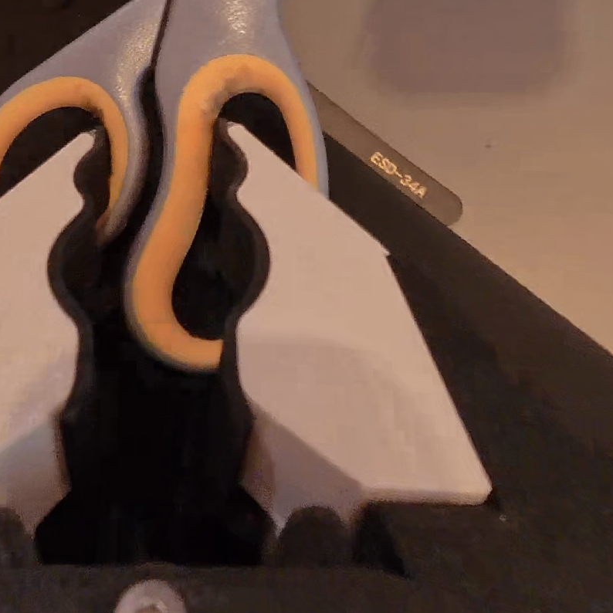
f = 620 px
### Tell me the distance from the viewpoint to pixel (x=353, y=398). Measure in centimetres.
That's 7.9 cm.

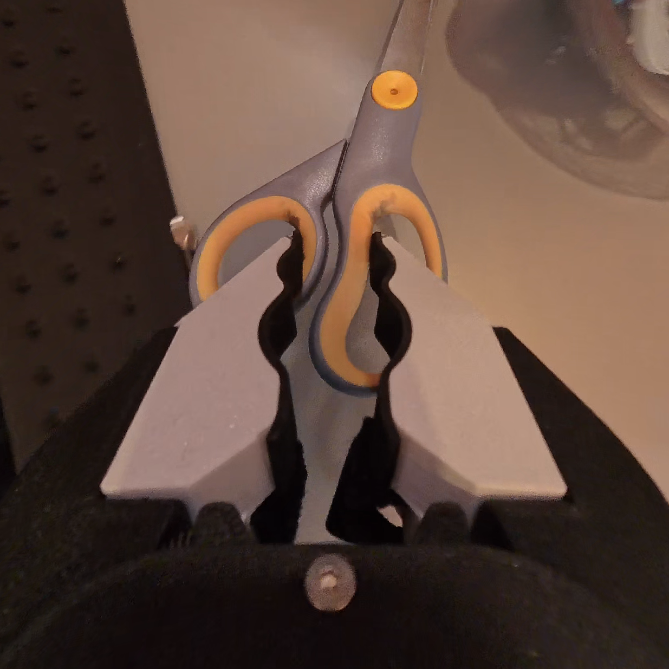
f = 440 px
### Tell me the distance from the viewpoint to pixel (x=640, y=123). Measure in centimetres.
That's 20.1 cm.

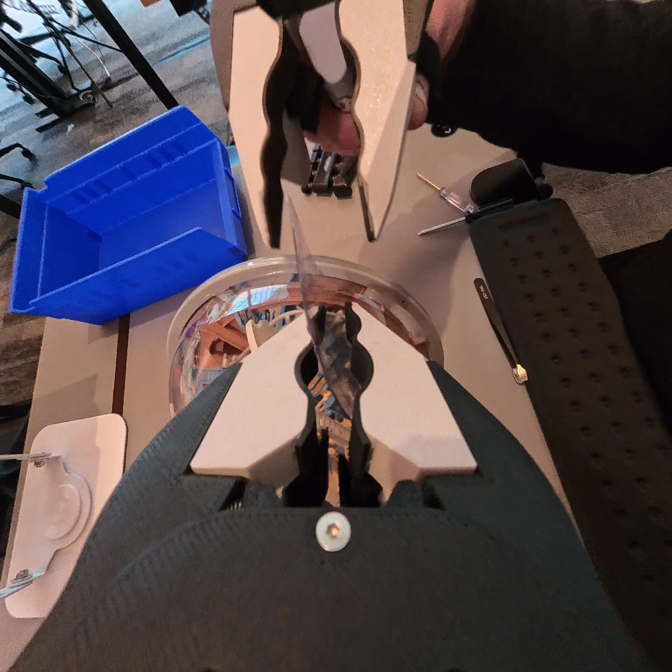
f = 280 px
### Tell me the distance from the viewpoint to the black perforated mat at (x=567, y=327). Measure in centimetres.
That's 26.9 cm.

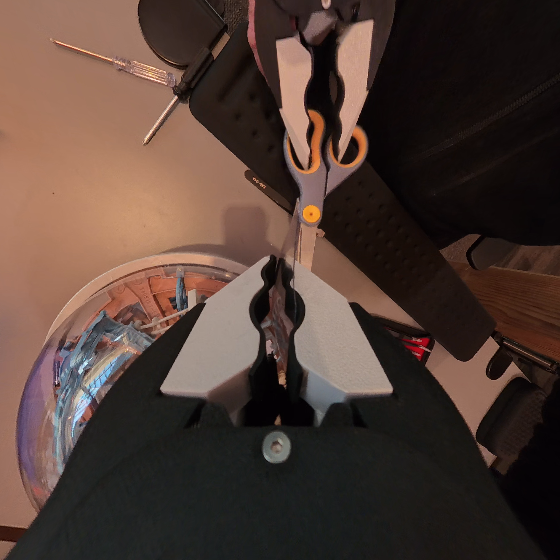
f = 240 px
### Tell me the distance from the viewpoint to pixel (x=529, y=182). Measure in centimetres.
That's 21.3 cm.

